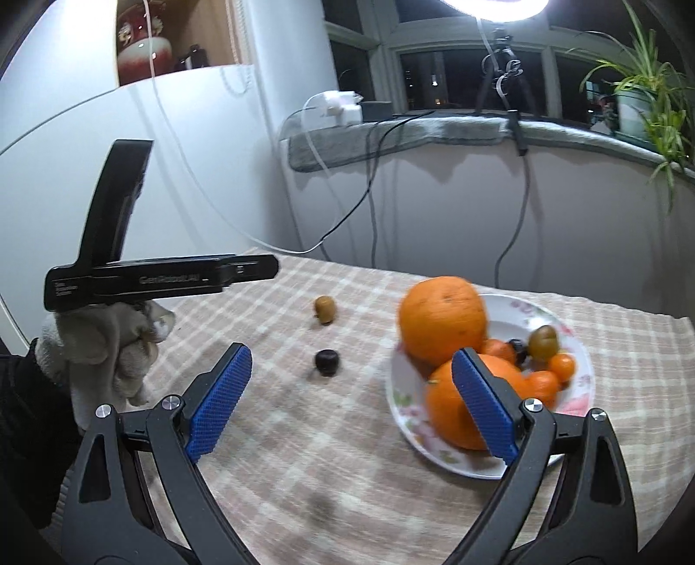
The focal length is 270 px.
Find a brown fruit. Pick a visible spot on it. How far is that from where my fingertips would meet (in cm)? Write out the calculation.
Where the fingertips would meet: at (351, 348), depth ≈ 12.9 cm
Brown fruit: at (324, 304), depth ≈ 29.8 cm
Ahead = object depth − fingertip depth = 29.8 − 12.9 = 16.9 cm
Right of the fingertips ≈ -2.9 cm
Down from the fingertips ≈ -0.3 cm
Distance = √(ahead² + right² + down²) = √(16.9² + (-2.9)² + (-0.3)²) = 17.1 cm
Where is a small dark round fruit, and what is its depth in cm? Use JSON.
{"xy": [326, 360], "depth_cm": 23.9}
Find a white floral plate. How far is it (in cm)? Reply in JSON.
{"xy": [512, 318], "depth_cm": 22.4}
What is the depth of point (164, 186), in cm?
35.2
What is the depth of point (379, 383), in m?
0.227
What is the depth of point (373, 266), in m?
0.595
